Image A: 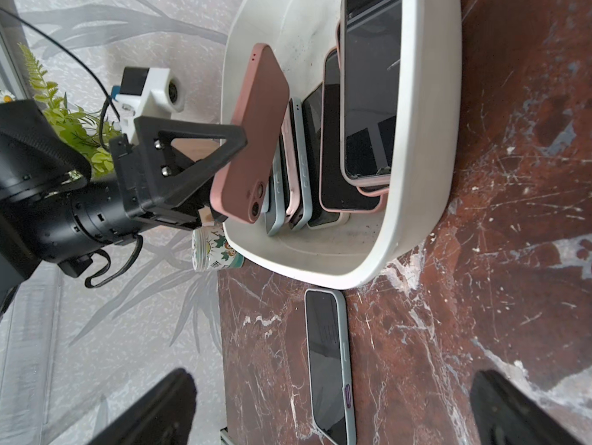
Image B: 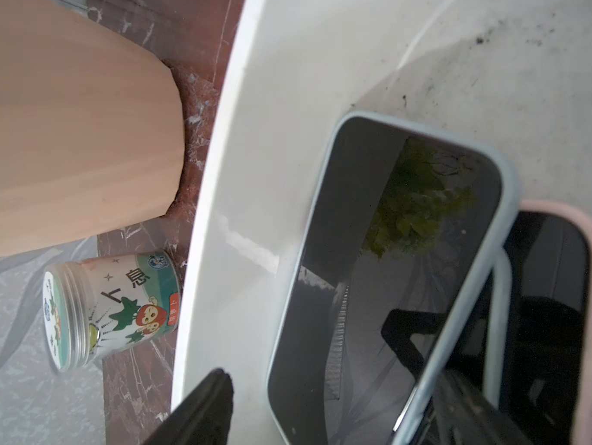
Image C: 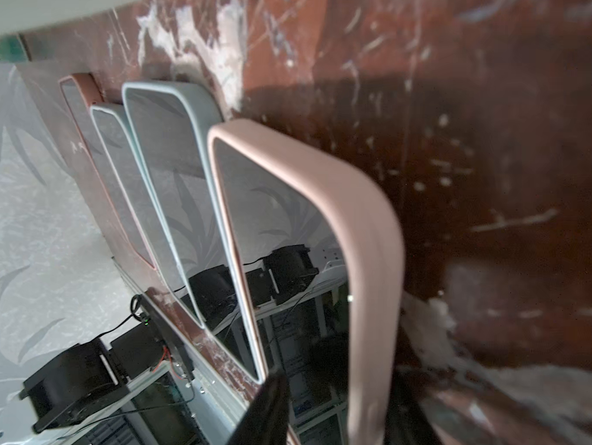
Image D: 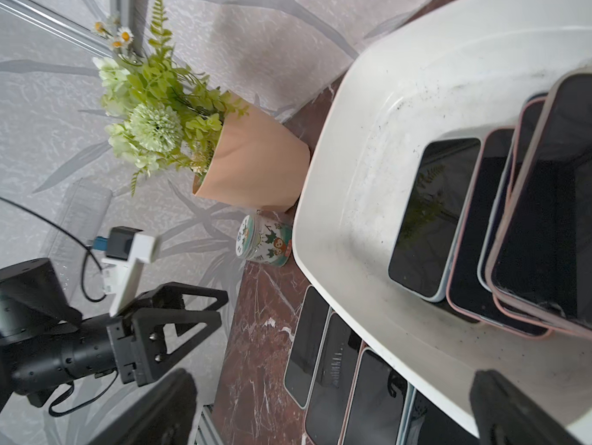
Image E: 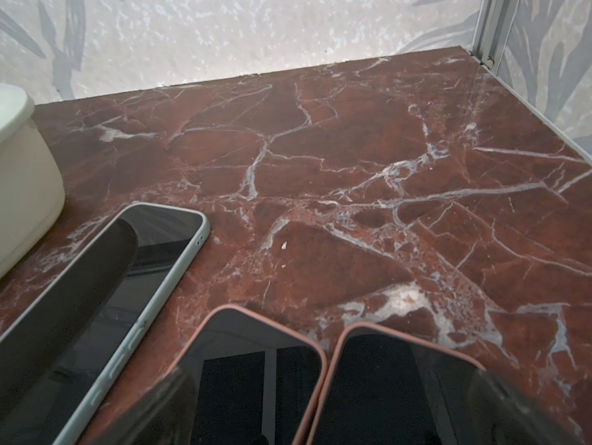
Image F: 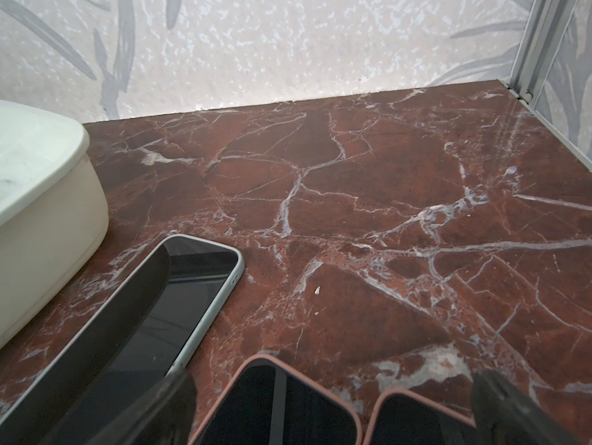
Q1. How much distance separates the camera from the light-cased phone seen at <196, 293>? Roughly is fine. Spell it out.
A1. Two hundred sixteen millimetres

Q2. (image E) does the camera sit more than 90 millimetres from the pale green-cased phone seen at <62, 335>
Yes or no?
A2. Yes

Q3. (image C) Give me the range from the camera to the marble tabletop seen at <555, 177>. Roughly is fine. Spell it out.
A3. Forty millimetres

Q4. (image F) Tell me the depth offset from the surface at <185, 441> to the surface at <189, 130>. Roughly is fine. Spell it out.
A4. Two hundred eighty-nine millimetres

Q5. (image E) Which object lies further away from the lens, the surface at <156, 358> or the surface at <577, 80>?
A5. The surface at <577, 80>

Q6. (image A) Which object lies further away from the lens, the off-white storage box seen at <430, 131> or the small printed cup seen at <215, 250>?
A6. The small printed cup

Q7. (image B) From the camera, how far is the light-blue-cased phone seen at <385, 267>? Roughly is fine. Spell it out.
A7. One hundred three millimetres

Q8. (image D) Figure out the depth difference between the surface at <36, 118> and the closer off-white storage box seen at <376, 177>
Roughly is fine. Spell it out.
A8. Two hundred eighty-seven millimetres

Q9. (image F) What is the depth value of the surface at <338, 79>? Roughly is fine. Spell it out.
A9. Four hundred fifteen millimetres

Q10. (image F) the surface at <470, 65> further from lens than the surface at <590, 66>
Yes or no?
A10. Yes

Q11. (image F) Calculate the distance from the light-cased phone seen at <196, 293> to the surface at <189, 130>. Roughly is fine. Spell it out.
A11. Two hundred thirty-six millimetres

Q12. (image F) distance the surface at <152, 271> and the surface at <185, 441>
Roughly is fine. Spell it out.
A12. One hundred fifty-seven millimetres

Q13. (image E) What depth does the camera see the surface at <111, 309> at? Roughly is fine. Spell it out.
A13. One hundred ninety-four millimetres

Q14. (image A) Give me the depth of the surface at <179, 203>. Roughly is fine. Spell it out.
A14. Two hundred forty-one millimetres

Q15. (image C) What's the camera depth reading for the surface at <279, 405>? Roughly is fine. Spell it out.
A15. Eighty-one millimetres

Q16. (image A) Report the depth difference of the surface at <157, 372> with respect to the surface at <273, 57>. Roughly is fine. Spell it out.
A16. Four hundred ninety-four millimetres

